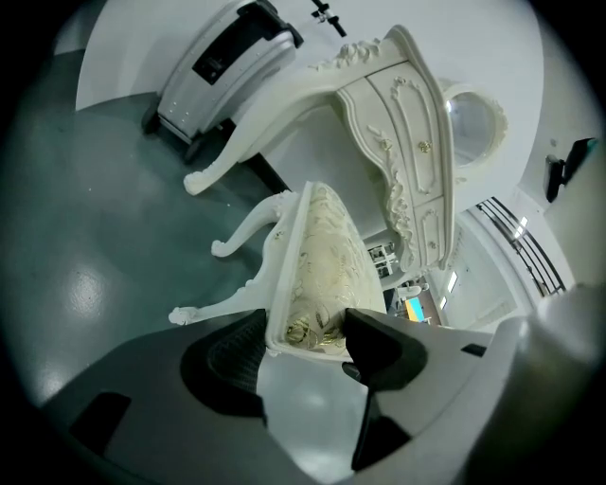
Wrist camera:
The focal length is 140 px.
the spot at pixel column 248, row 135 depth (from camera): 294 millimeters.
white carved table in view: True.
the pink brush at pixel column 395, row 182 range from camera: Not in view.
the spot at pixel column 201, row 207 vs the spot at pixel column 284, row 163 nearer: The spot at pixel column 201, row 207.
